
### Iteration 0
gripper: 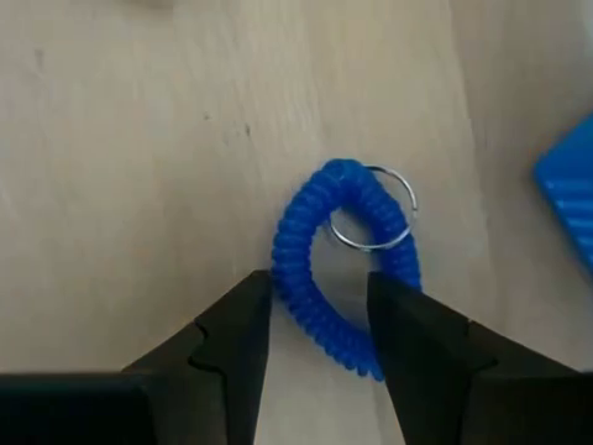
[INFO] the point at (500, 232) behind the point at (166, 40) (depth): 0.024 metres

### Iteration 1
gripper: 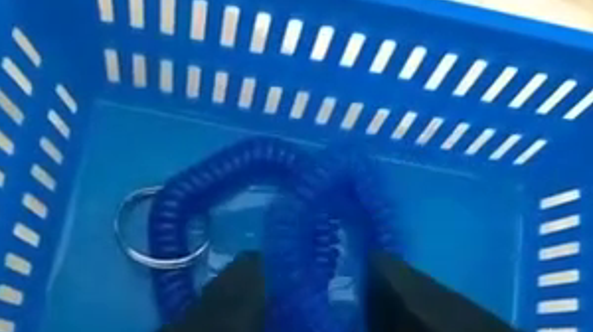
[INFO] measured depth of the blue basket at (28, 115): 0.136 metres
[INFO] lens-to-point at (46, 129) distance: 0.146 metres
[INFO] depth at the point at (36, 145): 0.143 metres

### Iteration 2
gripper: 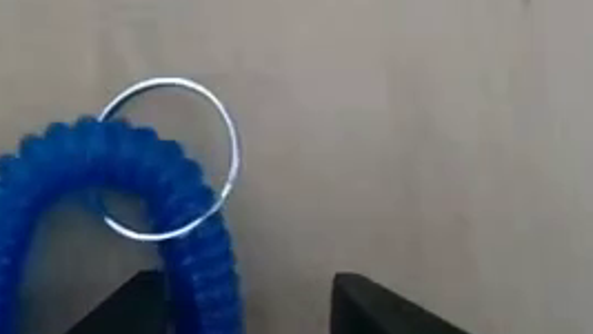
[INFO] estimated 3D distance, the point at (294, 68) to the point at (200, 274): 0.036 metres

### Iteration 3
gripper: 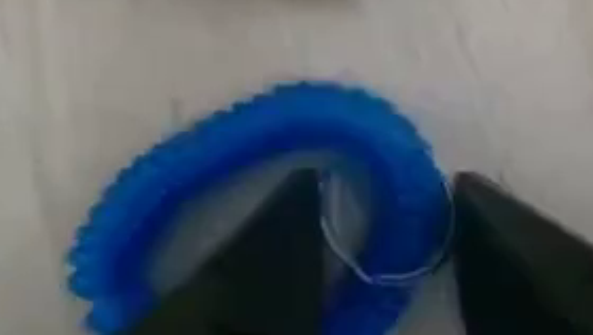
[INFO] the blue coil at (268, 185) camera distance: 0.098 metres
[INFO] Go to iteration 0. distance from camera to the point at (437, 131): 0.119 metres
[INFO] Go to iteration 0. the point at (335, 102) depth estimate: 0.112 metres
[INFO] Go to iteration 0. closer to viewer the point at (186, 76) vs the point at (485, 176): The point at (186, 76)
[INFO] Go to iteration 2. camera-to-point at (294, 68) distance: 0.117 metres
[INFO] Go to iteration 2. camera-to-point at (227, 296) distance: 0.107 metres
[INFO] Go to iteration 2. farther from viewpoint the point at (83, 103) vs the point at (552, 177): The point at (552, 177)
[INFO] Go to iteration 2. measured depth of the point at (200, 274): 0.106 metres
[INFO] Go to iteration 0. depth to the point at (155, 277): 0.102 metres
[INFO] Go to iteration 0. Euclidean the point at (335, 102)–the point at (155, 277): 0.067 metres
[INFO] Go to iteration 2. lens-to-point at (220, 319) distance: 0.106 metres
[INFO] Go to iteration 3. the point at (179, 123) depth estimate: 0.100 metres
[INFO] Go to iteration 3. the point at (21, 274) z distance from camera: 0.099 metres
